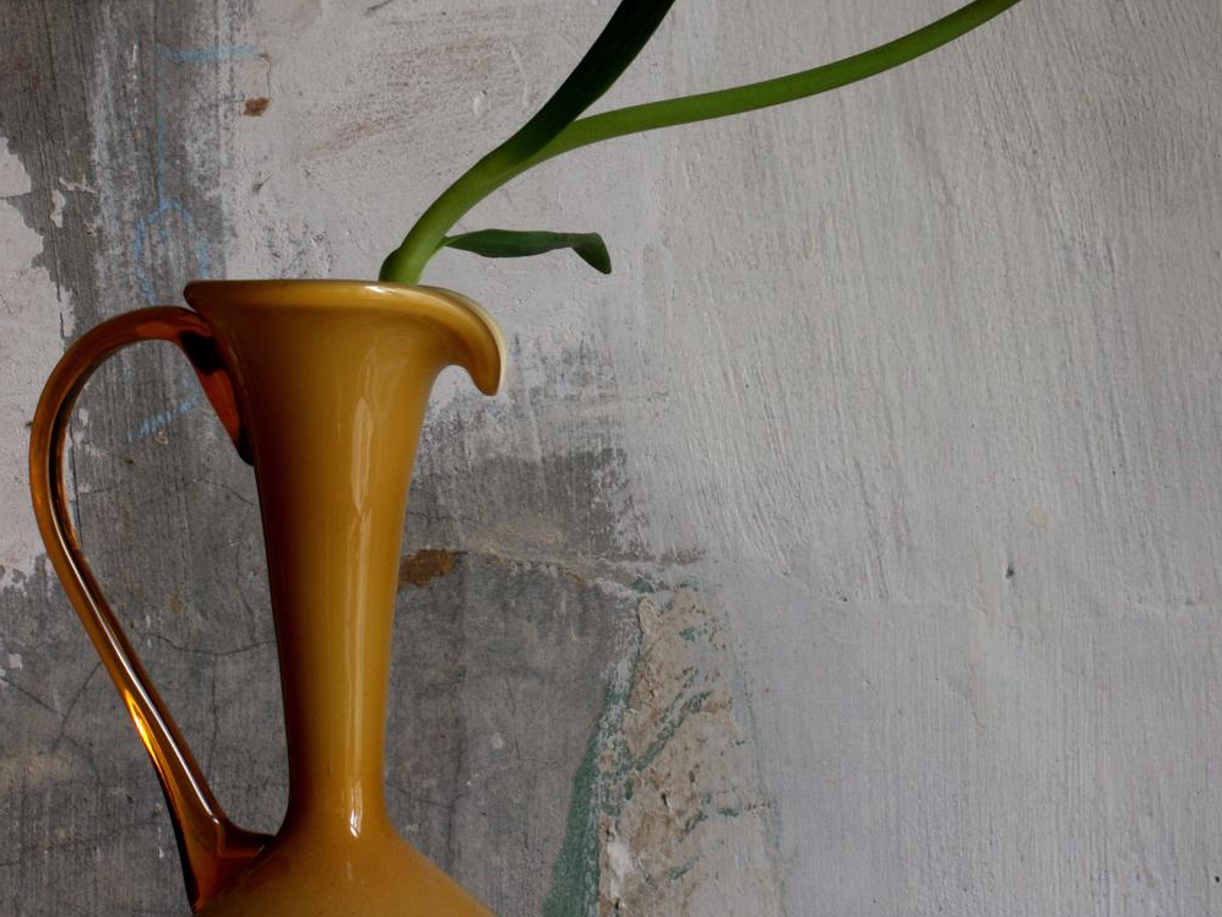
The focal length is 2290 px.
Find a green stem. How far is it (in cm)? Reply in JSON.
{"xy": [724, 104], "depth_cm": 65.1}
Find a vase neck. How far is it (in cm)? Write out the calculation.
Location: (336, 498)
Edge pixels: (331, 833), (341, 287)
Span in pixels = √((341 - 331)² + (833 - 287)²) = 546 px
Physical span ≈ 14.9 cm
Distance from the camera = focal length · physical span / span in pixels = 2290 · 14.9 / 546 = 62.5 cm
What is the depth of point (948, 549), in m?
0.936
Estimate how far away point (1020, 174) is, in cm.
95.7
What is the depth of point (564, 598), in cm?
93.5
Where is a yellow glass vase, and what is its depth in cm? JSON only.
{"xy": [320, 915], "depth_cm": 59.1}
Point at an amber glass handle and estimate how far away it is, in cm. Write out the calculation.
Location: (94, 606)
Edge pixels: (99, 323), (196, 905)
Span in pixels = √((196 - 99)² + (905 - 323)²) = 590 px
Physical span ≈ 16.6 cm
Distance from the camera = focal length · physical span / span in pixels = 2290 · 16.6 / 590 = 64.4 cm
